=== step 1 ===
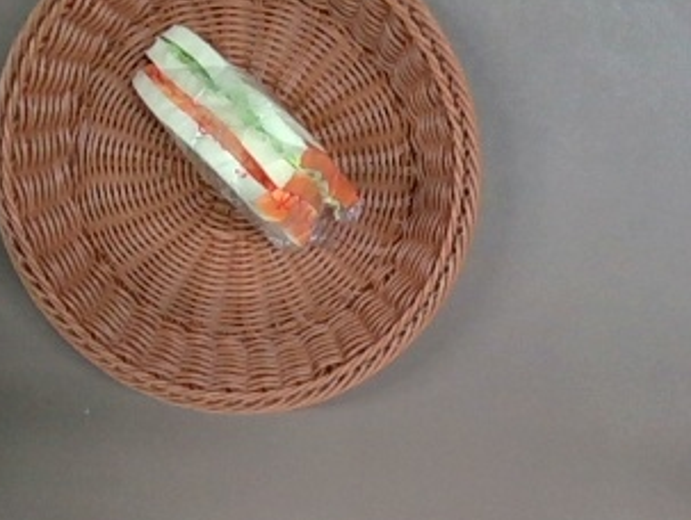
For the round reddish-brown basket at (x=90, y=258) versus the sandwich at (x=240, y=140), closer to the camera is the sandwich.
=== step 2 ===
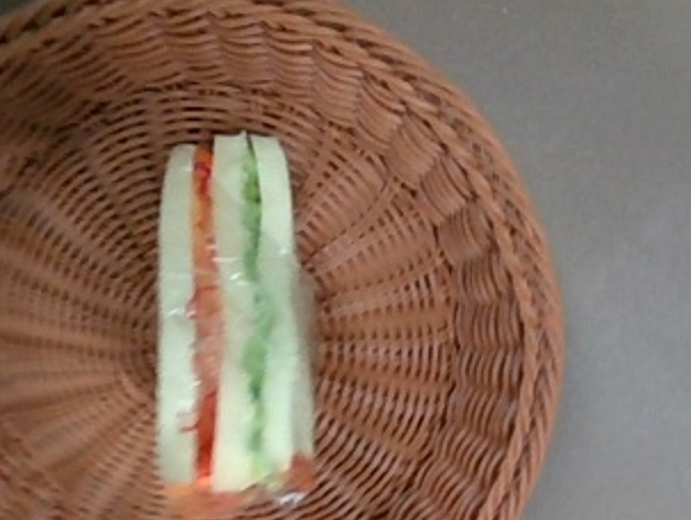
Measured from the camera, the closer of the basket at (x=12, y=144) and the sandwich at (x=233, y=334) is the sandwich.
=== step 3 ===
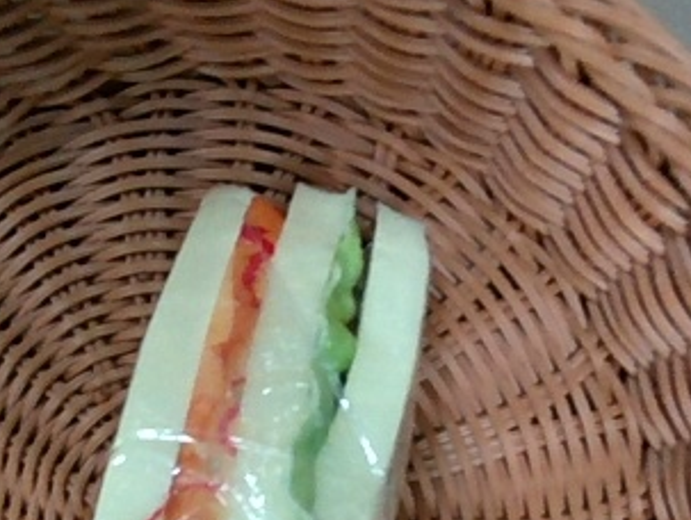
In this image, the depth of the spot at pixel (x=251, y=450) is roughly 143 mm.
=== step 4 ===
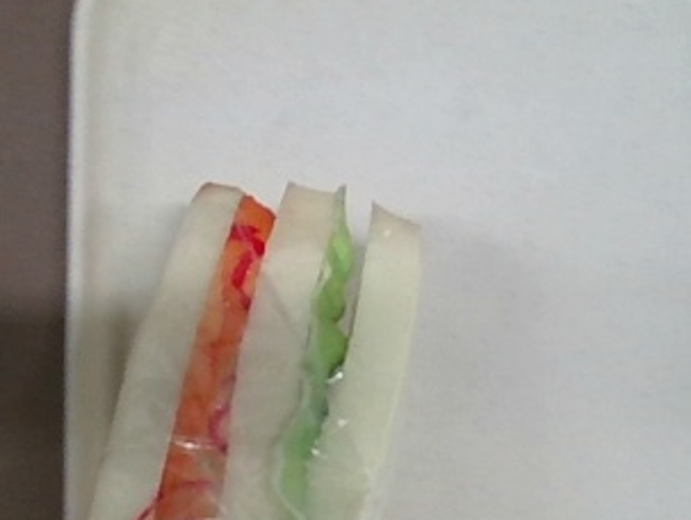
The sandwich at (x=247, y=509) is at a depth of 141 mm.
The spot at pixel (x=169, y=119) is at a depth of 221 mm.
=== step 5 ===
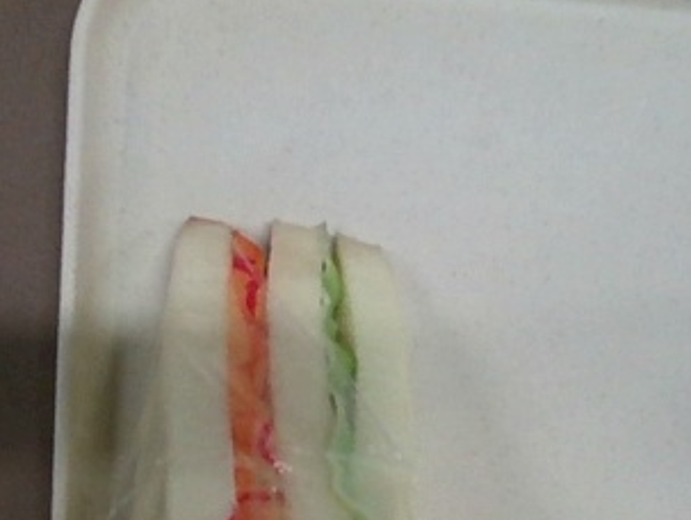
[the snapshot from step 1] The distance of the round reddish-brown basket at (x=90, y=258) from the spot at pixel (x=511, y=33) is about 303 mm.
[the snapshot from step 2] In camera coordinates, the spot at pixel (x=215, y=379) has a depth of 289 mm.
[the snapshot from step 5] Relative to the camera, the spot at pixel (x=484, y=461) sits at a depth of 213 mm.
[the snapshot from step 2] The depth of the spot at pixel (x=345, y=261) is 374 mm.
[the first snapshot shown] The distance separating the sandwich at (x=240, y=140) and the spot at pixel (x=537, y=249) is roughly 227 mm.
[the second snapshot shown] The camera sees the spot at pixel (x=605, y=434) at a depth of 398 mm.
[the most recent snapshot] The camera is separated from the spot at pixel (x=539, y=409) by 215 mm.
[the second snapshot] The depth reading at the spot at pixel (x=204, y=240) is 324 mm.
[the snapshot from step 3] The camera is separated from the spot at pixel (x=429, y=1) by 173 mm.
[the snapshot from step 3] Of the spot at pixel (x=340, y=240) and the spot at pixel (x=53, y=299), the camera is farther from the spot at pixel (x=53, y=299).
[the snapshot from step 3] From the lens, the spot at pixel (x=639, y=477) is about 198 mm away.
